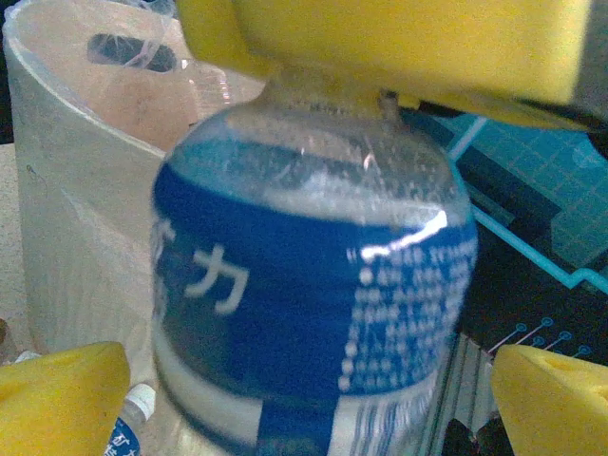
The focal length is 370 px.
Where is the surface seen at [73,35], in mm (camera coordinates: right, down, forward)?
(-183, -153, 291)

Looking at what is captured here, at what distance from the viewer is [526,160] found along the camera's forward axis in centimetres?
57.7

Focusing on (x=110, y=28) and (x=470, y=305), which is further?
(x=470, y=305)

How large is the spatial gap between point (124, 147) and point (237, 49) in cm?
13.6

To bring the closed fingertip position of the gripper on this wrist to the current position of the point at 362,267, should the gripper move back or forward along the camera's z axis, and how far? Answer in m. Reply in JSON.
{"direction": "back", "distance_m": 0.027}

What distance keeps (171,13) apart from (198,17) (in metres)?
0.35

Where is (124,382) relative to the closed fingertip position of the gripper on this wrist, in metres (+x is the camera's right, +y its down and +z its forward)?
(-0.047, 0.005, 0.000)

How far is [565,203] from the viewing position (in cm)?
57.3

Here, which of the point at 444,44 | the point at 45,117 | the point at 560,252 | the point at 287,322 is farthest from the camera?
the point at 560,252

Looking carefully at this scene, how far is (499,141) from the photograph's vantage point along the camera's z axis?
1.925 ft

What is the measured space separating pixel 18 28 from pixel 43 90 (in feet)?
0.23

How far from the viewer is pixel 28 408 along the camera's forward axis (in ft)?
0.20

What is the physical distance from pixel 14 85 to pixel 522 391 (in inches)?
10.26

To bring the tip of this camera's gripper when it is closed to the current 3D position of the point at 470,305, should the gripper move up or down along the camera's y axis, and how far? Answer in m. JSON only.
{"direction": "down", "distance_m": 0.113}

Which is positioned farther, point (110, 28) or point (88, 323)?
point (110, 28)

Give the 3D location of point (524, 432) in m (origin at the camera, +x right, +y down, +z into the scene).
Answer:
(0.048, 0.045, 0.080)

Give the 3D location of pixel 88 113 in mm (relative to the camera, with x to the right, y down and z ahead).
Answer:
(-106, -56, 180)

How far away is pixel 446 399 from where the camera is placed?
56.8 centimetres

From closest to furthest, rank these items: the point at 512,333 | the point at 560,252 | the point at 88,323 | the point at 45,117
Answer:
the point at 45,117 → the point at 88,323 → the point at 560,252 → the point at 512,333

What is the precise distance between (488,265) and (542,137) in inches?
9.07

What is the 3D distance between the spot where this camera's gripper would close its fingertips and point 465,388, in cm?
62.3

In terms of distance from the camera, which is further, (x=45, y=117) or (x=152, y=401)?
(x=152, y=401)

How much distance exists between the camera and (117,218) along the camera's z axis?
202 millimetres

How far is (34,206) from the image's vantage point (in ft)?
0.79

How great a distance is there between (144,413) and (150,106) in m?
0.31

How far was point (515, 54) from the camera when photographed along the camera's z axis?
39 millimetres

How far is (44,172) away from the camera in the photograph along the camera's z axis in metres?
0.21
